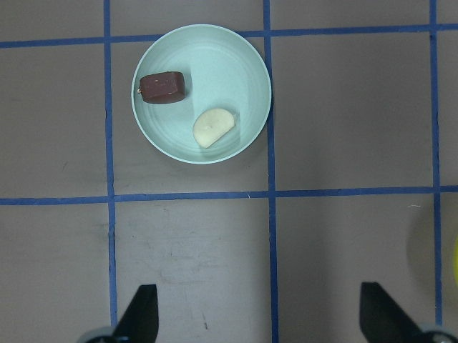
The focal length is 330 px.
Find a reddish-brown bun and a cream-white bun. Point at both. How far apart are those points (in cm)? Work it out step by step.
Reddish-brown bun: at (162, 87), depth: about 45.7 cm
Cream-white bun: at (214, 128), depth: about 49.3 cm
Offset across the image: about 8.6 cm
Depth offset = 49.3 - 45.7 = 3.6 cm
Straight-line distance = sqrt(offset across the image^2 + depth offset^2) = sqrt(8.6^2 + 3.6^2) = 9.3 cm
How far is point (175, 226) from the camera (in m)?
0.500
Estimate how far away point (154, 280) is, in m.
0.500
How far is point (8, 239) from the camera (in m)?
0.507
